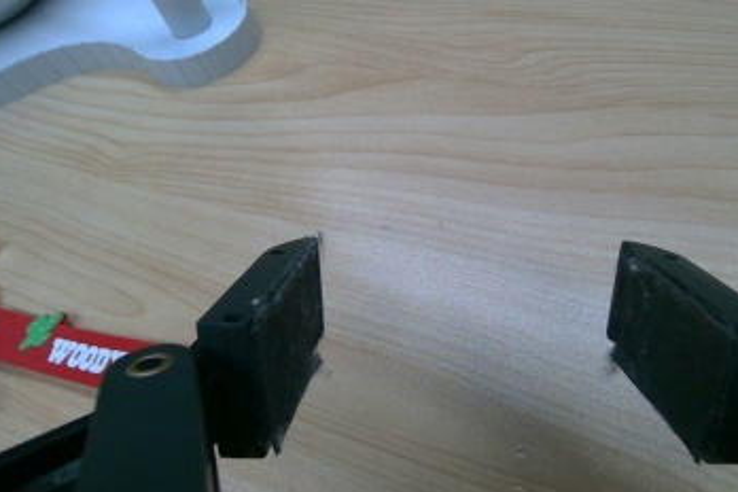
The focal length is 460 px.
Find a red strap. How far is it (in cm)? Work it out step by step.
Location: (39, 344)
Opposite edges: (52, 373), (67, 320)
Apparent size = sqrt((67 - 52)**2 + (373 - 320)**2) = 55 px
True size ~ 1.8 cm
Distance = focal length * true size / apparent size = 460 * 1.8 / 55 = 15.1 cm
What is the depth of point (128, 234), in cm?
17.7
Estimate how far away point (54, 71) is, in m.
0.228
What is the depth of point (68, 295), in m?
0.166
